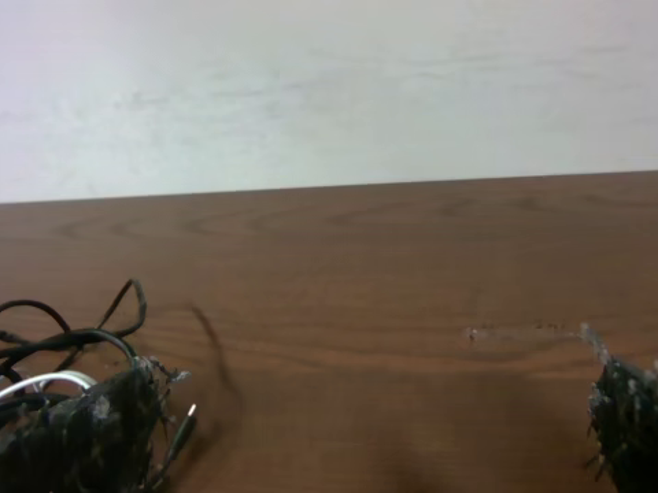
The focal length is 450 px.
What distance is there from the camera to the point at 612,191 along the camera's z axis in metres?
0.506

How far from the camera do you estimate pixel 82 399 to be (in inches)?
3.24

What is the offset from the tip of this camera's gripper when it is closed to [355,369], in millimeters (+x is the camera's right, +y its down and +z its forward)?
(14, 58, 240)

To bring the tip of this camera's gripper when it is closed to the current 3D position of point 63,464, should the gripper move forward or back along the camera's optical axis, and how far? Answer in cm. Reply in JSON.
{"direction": "back", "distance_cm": 2.1}

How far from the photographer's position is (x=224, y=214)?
0.612 m

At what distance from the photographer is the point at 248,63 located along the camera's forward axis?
0.582 m

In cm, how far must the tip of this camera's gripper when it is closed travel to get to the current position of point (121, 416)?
4.7

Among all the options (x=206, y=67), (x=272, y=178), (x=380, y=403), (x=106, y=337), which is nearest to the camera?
(x=380, y=403)

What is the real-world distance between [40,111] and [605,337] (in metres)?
0.779

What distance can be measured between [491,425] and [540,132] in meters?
0.409

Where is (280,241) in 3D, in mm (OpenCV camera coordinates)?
(-55, -6, 523)

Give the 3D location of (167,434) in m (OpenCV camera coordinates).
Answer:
(-0.109, 0.129, 0.312)

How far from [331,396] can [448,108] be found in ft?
1.308

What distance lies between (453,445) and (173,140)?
1.865 ft

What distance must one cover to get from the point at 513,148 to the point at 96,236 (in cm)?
56.3

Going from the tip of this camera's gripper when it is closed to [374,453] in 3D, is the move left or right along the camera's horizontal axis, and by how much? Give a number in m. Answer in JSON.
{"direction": "right", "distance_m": 0.021}

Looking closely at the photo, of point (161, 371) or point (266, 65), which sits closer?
point (161, 371)

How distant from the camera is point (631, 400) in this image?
0.246 feet

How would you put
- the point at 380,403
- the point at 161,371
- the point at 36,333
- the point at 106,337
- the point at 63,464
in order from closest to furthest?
the point at 63,464 → the point at 380,403 → the point at 161,371 → the point at 106,337 → the point at 36,333

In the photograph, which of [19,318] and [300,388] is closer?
[300,388]

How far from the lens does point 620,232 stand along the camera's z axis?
430 mm

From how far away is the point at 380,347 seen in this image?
1.149 ft

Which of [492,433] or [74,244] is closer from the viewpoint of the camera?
[492,433]

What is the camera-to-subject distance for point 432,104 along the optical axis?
557mm

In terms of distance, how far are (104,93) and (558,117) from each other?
0.614 metres

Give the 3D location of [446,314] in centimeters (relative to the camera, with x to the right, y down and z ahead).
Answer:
(9.9, 5.7, 36.9)

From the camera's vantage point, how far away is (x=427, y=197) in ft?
1.859
